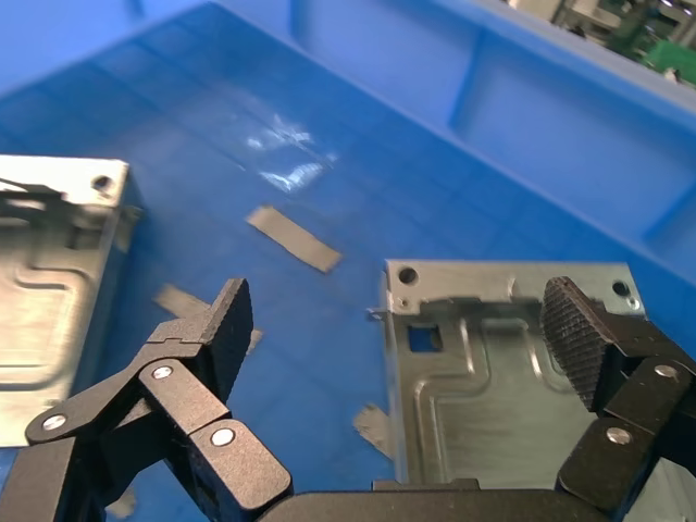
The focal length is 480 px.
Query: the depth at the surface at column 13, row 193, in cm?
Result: ~23.8 centimetres
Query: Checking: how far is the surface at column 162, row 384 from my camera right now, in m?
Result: ~0.098 metres
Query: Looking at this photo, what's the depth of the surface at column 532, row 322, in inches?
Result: ~9.3 inches
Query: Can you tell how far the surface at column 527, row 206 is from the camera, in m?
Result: ~0.305 metres
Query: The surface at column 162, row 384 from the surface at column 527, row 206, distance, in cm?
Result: ~26.6 centimetres
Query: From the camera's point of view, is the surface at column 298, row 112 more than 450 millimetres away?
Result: No
